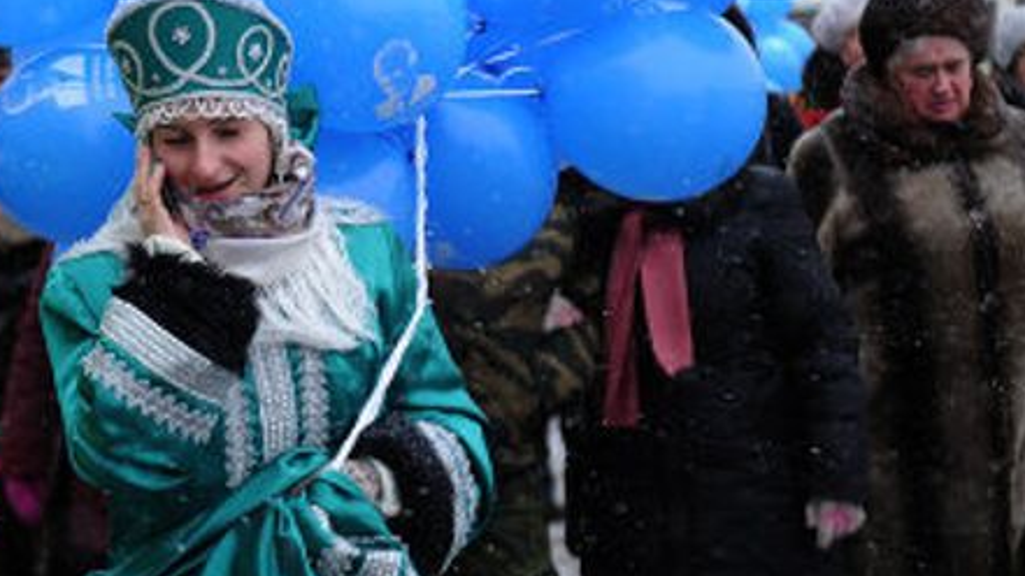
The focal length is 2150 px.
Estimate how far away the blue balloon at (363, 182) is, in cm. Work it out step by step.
Endpoints: (406, 129), (406, 243)
True size ≈ 19.2 cm
Apparent size = 243 − 129 = 114 px
Depth = focal length × true size / apparent size = 2150 × 19.2 / 114 = 362.1 cm
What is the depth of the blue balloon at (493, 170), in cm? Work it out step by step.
Endpoints: (490, 92), (490, 266)
True size ≈ 30.1 cm
Apparent size = 266 − 92 = 174 px
Depth = focal length × true size / apparent size = 2150 × 30.1 / 174 = 371.9 cm
